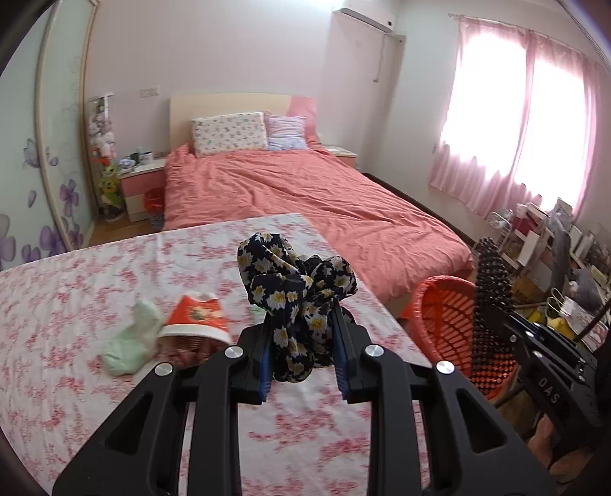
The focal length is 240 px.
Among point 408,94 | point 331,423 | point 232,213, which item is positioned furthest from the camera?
point 408,94

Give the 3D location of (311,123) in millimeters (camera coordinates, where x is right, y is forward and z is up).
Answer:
(71, 2290, 1367)

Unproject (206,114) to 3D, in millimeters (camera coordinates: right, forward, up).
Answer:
(-886, 1728, 1214)

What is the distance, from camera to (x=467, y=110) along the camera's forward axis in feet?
5.634

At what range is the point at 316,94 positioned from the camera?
2.206 metres

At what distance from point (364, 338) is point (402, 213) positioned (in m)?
1.347

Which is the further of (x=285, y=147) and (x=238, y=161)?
(x=285, y=147)

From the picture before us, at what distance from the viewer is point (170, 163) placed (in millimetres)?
1514

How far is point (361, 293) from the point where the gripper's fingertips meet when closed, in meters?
0.271

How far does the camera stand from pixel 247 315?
0.315 m

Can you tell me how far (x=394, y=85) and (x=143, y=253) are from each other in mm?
3370

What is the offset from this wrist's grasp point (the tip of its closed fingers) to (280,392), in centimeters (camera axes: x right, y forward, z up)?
(-2.7, 10.3, -12.8)

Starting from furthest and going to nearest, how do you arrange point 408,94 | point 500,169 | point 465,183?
point 408,94 > point 465,183 > point 500,169

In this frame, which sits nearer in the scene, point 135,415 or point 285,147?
point 135,415

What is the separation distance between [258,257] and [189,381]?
0.209 feet

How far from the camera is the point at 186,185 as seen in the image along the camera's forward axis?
124.7cm

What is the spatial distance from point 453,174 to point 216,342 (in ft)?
8.909

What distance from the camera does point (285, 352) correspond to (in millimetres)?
92

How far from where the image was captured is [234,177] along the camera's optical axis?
144.1cm

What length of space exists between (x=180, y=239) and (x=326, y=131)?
2.600 metres

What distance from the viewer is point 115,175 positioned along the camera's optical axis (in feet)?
4.835

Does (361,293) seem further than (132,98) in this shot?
No

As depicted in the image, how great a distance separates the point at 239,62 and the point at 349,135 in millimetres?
1657

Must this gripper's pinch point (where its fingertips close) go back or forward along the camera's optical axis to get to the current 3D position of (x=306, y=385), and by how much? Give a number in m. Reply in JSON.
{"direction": "forward", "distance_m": 0.114}

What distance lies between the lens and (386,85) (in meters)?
2.495

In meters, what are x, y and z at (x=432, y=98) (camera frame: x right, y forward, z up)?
(1.516, 2.060, 1.795)

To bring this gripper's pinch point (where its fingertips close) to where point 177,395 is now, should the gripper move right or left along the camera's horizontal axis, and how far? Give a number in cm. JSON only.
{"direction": "left", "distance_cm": 4.2}
